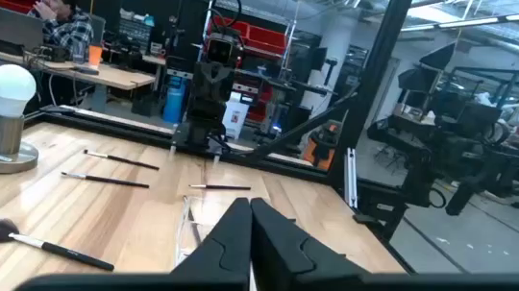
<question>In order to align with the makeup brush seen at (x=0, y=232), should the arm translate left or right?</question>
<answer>left</answer>
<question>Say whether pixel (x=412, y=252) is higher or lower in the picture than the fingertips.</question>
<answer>lower</answer>
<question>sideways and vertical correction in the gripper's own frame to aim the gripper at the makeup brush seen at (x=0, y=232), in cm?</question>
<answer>26.0 cm left; 14.0 cm down</answer>
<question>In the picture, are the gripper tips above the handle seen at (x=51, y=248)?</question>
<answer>yes</answer>
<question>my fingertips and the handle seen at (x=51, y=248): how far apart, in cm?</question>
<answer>31.4 cm</answer>
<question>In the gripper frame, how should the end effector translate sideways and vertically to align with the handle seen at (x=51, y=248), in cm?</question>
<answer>19.8 cm left; 15.2 cm down</answer>
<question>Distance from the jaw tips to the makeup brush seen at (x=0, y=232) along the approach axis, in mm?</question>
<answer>201 mm</answer>
